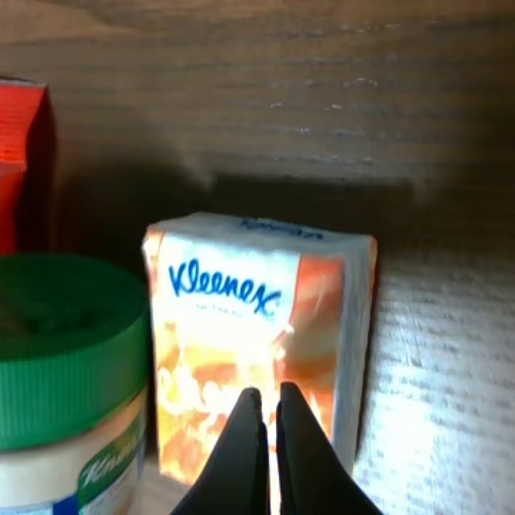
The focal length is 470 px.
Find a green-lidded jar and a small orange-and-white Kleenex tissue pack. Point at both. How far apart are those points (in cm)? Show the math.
Green-lidded jar: at (16, 329), depth: about 11.3 cm
Small orange-and-white Kleenex tissue pack: at (261, 281), depth: about 9.9 cm
Offset in the image plane: about 6.1 cm
Depth offset = 11.3 - 9.9 = 1.4 cm
Total distance = sqrt(offset in the image plane^2 + depth offset^2) = sqrt(6.1^2 + 1.4^2) = 6.3 cm
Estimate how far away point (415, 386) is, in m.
0.122
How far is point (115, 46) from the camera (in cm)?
13.2
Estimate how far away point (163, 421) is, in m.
0.120
